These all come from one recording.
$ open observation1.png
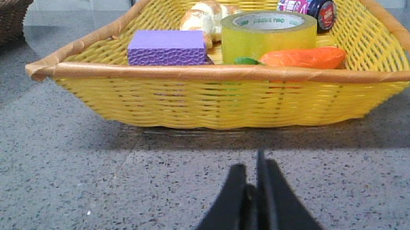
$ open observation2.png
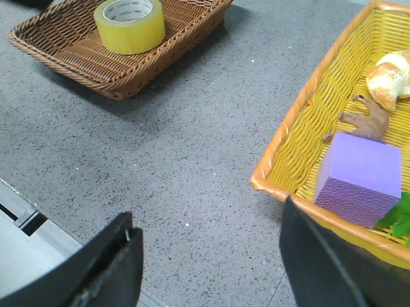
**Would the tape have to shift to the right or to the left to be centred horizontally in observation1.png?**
Left

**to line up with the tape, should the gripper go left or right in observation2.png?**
Left

